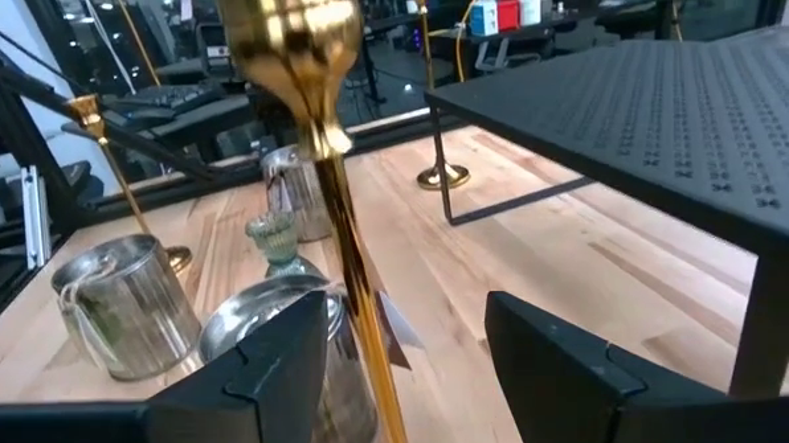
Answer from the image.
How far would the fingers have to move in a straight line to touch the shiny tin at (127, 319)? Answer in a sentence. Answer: The shiny tin at (127, 319) sits 28.1 cm from the gripper's fingertips.
